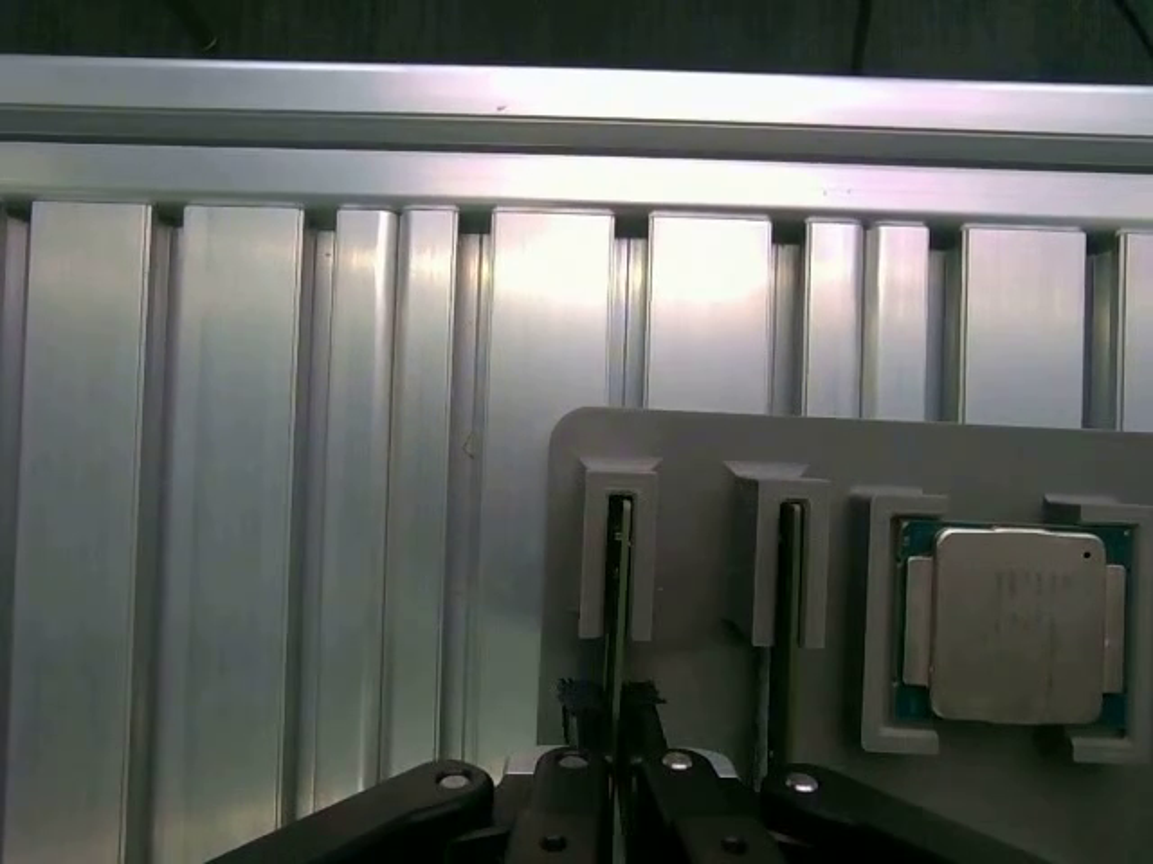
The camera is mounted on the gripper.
<question>I need the width of the processor chip. Use millimeters.</question>
<answer>50 millimeters.</answer>
<question>Work out how far the grey holder at (703, 443) is from the ram at (617, 576). Use millimeters.</question>
<answer>42 millimeters.</answer>
<question>distance camera the processor chip
Use millimeters.</question>
<answer>154 millimeters.</answer>
<question>What depth does the camera see the grey holder at? Use millimeters.</question>
<answer>171 millimeters.</answer>
